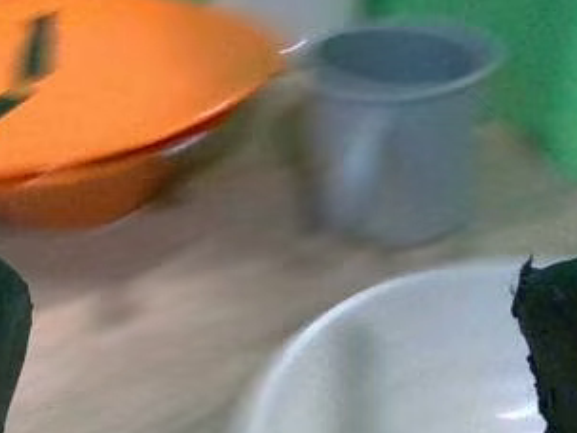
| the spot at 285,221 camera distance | 13.4 inches |
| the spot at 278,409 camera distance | 7.5 inches |
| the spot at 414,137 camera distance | 11.2 inches |
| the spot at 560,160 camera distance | 13.6 inches |
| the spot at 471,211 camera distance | 13.2 inches |
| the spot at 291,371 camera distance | 7.7 inches |
